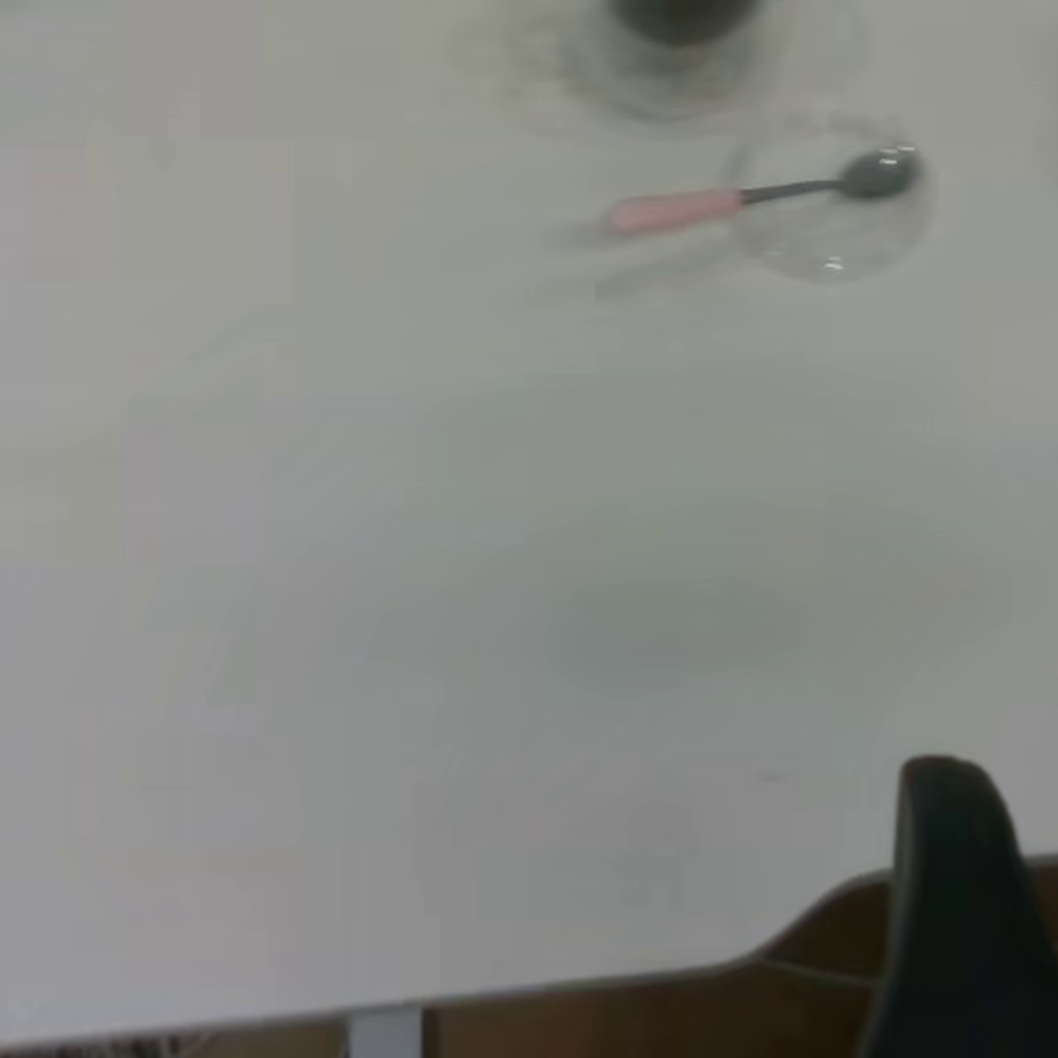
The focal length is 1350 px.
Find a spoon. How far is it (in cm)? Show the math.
Position in the image: (884, 175)
Edge pixels: (609, 227), (919, 166)
Apparent span = √((919 - 609)² + (227 - 166)²) = 316 px
True span ≈ 13.8 cm
Distance = focal length × true span / apparent span = 1350 × 13.8 / 316 = 59.0 cm
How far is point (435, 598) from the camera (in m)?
0.51
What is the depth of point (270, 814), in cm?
47.7
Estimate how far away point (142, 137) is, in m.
0.61
